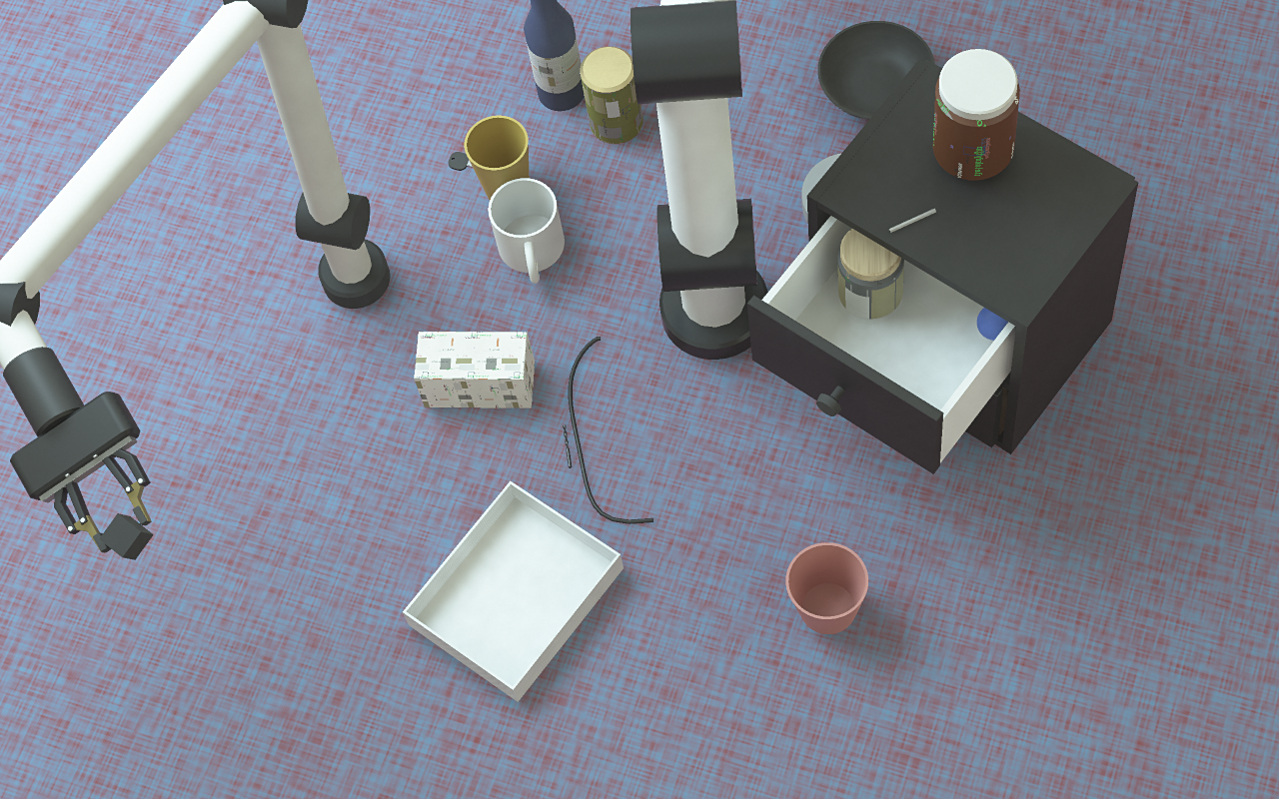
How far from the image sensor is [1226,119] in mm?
2914

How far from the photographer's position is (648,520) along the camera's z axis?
2739mm

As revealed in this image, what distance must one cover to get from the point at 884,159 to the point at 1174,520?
0.527m

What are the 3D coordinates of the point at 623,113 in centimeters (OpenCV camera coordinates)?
(-2.0, -34.4, 291.0)

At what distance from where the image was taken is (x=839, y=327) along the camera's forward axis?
2.649 metres

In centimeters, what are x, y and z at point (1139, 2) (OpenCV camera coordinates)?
(61.9, -49.2, 299.9)

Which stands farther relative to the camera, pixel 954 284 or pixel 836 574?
pixel 836 574

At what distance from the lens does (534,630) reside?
2.693m

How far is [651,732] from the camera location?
2632mm

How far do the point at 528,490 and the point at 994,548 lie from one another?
532 millimetres

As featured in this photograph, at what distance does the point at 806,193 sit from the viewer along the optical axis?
288.9 cm

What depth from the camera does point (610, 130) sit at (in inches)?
115.67

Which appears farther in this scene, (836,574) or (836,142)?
(836,142)

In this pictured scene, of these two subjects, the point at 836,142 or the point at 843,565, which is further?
the point at 836,142

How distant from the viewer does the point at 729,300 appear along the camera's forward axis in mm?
2763

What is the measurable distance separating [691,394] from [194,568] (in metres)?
0.605

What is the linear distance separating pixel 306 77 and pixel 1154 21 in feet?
3.567
